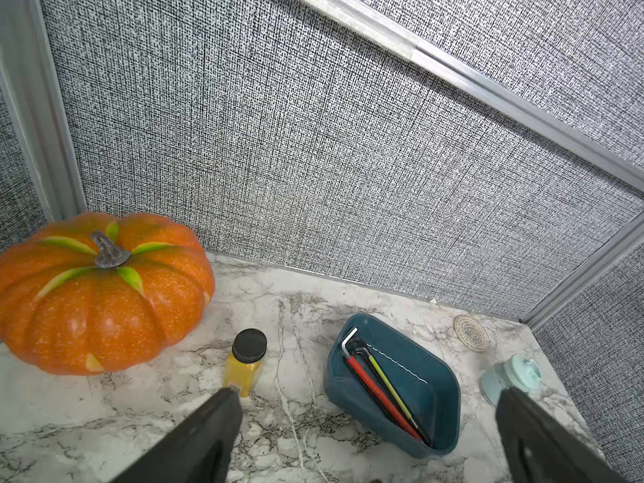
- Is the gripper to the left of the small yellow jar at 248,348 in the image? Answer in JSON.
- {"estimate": false}
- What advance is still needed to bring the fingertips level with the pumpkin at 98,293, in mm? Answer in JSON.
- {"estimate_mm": 190}
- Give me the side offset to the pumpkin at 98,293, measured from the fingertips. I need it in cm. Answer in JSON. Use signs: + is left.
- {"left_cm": 30.3}
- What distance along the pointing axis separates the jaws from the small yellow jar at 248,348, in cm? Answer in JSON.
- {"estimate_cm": 20.0}
